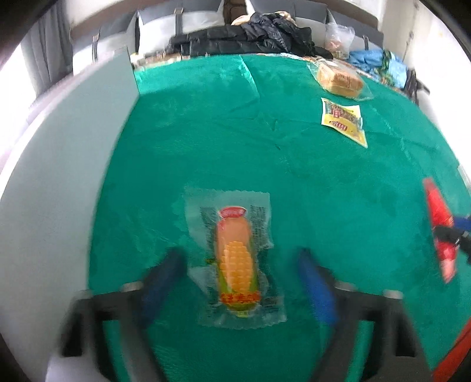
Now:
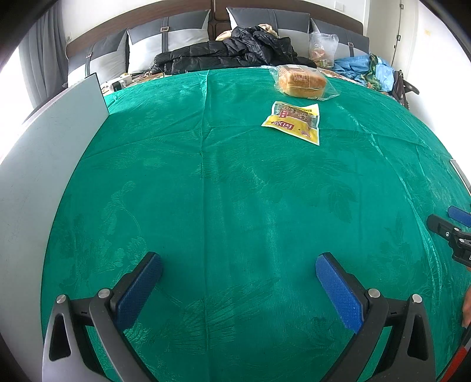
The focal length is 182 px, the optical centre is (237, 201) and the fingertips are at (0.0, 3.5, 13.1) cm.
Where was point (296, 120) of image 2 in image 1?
[348, 122]
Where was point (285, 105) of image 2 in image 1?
[334, 105]
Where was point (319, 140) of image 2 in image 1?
[366, 142]
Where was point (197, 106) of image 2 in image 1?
[249, 93]
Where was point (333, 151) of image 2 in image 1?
[378, 155]
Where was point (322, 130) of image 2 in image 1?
[366, 133]
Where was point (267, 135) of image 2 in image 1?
[327, 135]
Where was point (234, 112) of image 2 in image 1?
[289, 105]
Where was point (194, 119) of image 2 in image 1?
[252, 107]
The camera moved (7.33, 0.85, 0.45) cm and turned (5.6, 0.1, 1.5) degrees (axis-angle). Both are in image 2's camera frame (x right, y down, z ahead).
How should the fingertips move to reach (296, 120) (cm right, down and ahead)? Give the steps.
Match in image 1: (348, 122)
Lens distortion: too large to triangulate
Estimated depth ≈ 20.3 cm
Right of the camera ≈ 7.4 cm
Down from the camera ≈ -10.1 cm
Offset = (right, down, depth) - fingertips = (7.4, -10.1, 20.3) - (0.0, 3.5, 13.1) = (7.4, -13.6, 7.2) cm
Between the fingers? no
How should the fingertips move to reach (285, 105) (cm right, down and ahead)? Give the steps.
Match in image 1: (334, 105)
Lens distortion: too large to triangulate
Estimated depth ≈ 22.9 cm
Right of the camera ≈ 6.9 cm
Down from the camera ≈ -13.8 cm
Offset = (right, down, depth) - fingertips = (6.9, -13.8, 22.9) - (0.0, 3.5, 13.1) = (6.9, -17.3, 9.8) cm
Between the fingers? no
